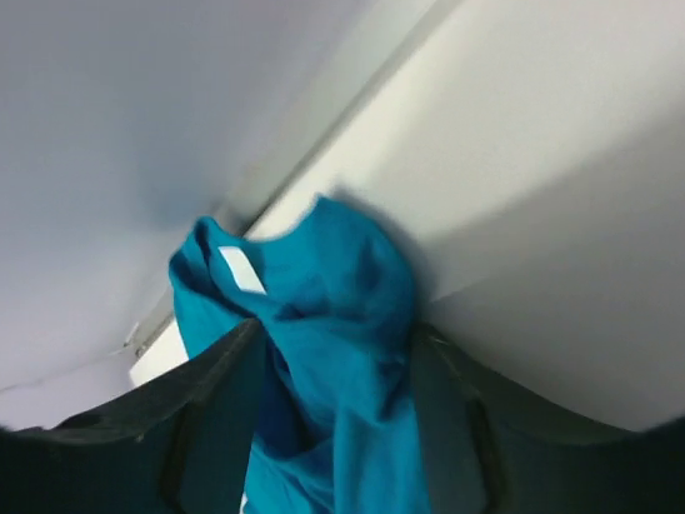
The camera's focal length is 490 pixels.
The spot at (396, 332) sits 16.1 centimeters from the camera.
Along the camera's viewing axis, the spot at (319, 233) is 17.7 centimeters out.
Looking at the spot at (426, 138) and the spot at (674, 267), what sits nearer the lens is the spot at (674, 267).
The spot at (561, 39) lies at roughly 9.5 centimeters from the camera.
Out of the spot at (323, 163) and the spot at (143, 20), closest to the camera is the spot at (143, 20).
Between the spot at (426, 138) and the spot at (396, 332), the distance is 6.4 centimeters.
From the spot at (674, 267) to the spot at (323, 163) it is 11.3 centimeters.
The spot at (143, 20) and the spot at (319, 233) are 8.4 centimeters apart.
